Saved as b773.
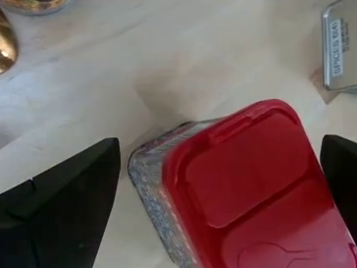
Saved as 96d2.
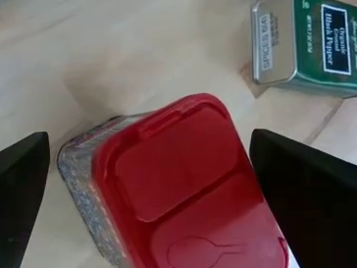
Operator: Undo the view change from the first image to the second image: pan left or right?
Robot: left
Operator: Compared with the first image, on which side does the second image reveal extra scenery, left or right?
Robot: right
